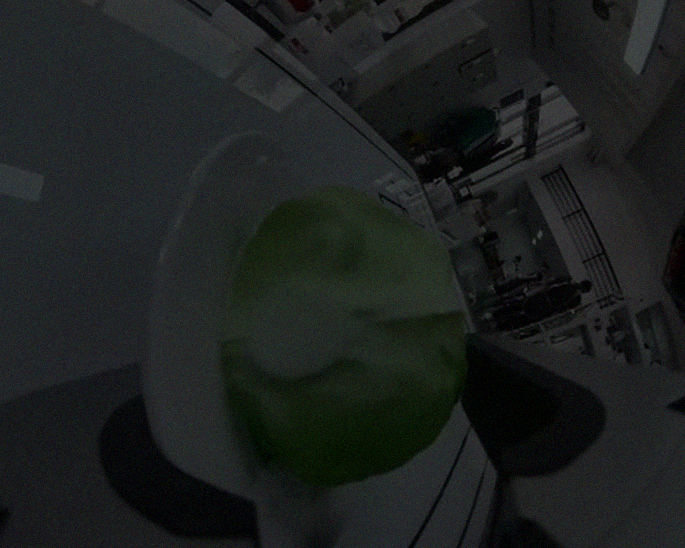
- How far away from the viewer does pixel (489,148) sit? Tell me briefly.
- About 3.57 m from the camera.
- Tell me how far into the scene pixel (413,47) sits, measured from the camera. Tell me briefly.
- 2.01 m from the camera.
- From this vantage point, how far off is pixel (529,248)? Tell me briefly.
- Looks like 5.87 m.
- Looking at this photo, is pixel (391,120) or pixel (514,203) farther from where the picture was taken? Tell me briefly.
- That would be pixel (514,203).
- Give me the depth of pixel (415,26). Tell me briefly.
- It's roughly 1.97 m from the lens.
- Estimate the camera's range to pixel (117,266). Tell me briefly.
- 0.10 m.
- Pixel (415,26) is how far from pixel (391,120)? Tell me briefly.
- That's roughly 1.13 m.
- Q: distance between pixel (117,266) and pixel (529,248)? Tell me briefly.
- 7.60 m
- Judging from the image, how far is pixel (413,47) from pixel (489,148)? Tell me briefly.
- Looks like 2.32 m.
